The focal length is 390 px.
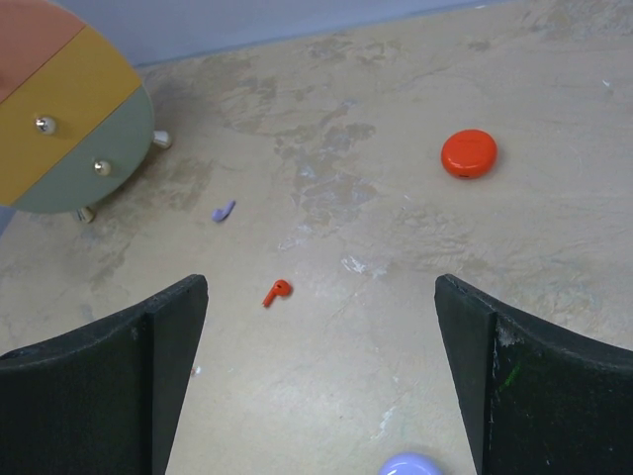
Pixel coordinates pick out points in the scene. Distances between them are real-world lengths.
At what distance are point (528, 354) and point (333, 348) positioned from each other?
0.867ft

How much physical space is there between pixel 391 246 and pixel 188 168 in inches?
12.22

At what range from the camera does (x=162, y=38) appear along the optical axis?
0.673m

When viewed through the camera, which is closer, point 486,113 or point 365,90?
point 486,113

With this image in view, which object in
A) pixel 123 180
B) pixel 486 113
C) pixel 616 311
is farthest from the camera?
pixel 123 180

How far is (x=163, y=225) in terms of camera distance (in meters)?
0.488

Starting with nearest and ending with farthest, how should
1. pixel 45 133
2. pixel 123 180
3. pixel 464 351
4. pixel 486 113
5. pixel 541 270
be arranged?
pixel 464 351 < pixel 541 270 < pixel 486 113 < pixel 45 133 < pixel 123 180

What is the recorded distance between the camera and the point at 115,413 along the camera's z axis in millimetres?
85

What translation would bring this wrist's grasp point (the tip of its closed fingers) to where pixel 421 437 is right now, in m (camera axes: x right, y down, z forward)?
(0.073, 0.126, 0.131)

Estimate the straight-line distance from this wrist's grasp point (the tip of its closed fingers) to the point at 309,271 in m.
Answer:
0.231

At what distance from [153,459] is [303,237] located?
0.304 metres

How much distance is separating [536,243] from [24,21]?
0.520 m

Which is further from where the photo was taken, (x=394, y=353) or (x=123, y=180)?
(x=123, y=180)

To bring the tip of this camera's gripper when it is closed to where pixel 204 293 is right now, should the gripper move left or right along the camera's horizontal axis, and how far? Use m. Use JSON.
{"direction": "left", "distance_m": 0.044}

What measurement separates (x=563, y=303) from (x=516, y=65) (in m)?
0.256

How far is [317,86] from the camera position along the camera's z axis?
49.8 cm

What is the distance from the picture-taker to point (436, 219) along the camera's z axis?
354mm

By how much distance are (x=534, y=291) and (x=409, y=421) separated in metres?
0.137

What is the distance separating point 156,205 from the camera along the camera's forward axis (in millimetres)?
512

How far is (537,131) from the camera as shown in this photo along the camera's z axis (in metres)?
0.356

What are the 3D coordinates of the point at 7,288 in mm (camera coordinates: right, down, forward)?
(-456, 66, 553)

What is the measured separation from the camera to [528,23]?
0.418 m

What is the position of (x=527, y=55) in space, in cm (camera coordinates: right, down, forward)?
(21.2, -19.4, 39.9)

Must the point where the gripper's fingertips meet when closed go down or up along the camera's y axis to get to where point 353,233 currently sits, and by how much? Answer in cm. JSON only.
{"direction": "up", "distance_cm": 2.5}

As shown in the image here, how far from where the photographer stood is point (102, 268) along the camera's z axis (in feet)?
1.623

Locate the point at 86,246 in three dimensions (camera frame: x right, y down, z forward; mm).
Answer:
(-324, 6, 528)

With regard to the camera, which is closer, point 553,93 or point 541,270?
point 541,270
